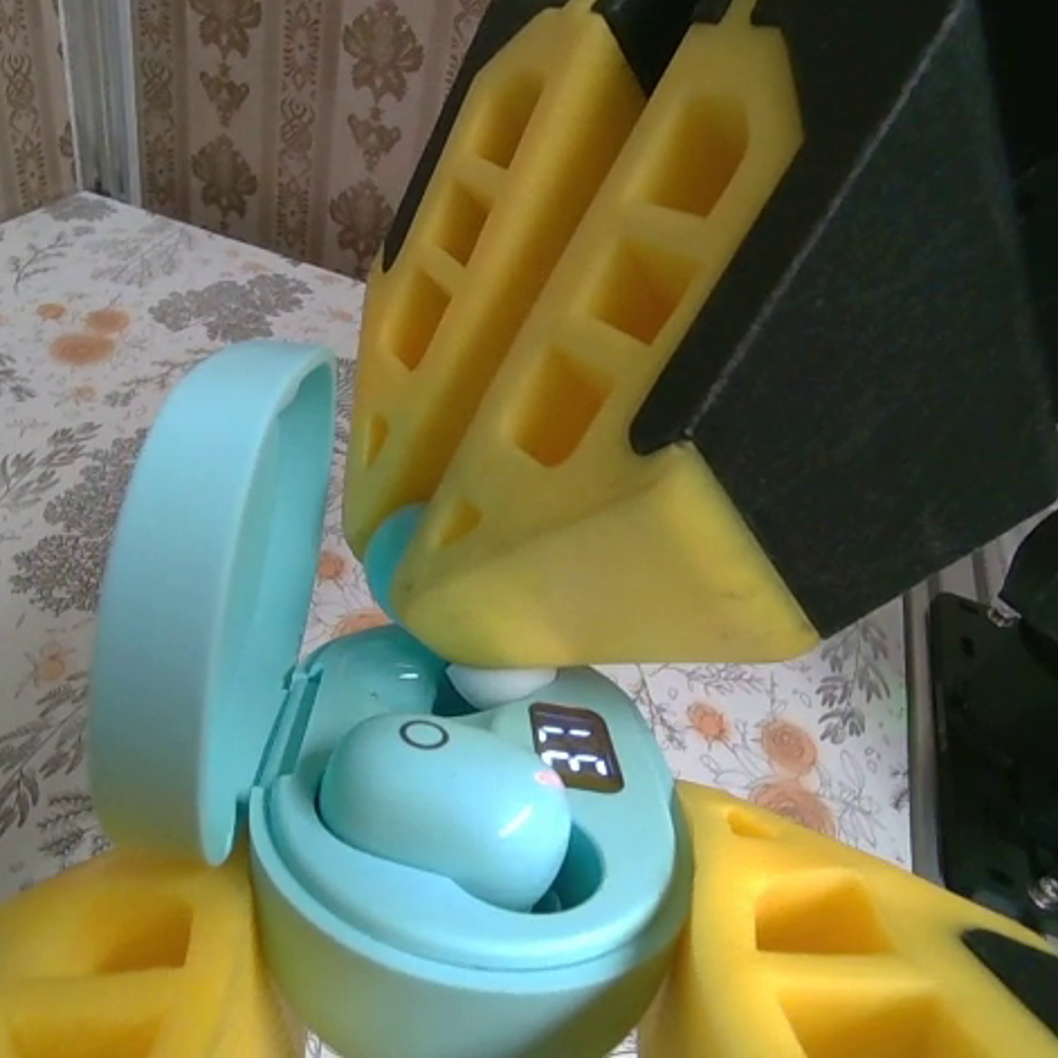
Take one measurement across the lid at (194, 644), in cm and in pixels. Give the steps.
Physical span ≈ 3.8 cm
Edge pixels: (147, 843), (266, 343)
Span in pixels = √((266 − 147)² + (843 − 343)²) = 514 px
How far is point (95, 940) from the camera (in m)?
0.066
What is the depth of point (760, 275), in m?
0.061
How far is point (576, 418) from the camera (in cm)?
8.1
